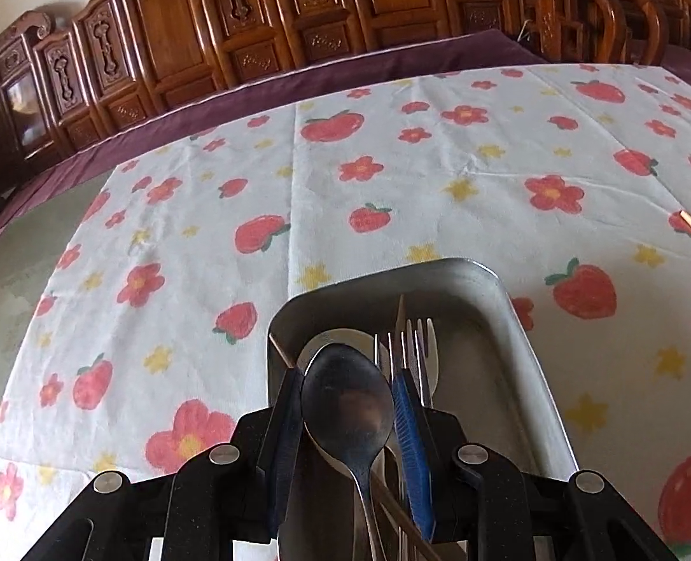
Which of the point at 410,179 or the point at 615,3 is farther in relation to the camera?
the point at 615,3

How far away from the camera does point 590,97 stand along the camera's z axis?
0.405m

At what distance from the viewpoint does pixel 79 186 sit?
1.889 ft

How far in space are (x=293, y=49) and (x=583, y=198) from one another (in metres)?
1.020

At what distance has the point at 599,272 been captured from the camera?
0.236 m

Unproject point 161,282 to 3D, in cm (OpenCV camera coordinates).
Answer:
(-16.9, 0.2, 33.1)

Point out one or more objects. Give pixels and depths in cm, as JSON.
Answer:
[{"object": "forks", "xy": [414, 347], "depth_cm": 19.4}, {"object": "metal tray", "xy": [532, 398], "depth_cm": 16.4}, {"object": "spoon", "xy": [347, 411], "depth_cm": 11.7}]

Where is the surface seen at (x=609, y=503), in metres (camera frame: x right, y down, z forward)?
(0.052, 0.044, 0.055)

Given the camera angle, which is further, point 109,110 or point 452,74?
point 109,110

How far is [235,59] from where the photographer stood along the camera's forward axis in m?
1.027

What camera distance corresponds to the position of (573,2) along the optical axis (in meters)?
0.578

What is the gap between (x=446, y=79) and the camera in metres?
0.496

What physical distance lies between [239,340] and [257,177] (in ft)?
0.698

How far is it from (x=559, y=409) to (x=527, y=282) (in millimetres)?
93

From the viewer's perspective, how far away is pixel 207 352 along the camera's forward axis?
0.267m

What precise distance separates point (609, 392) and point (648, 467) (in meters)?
0.052

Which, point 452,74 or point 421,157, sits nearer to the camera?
point 421,157

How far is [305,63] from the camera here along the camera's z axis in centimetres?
104.7
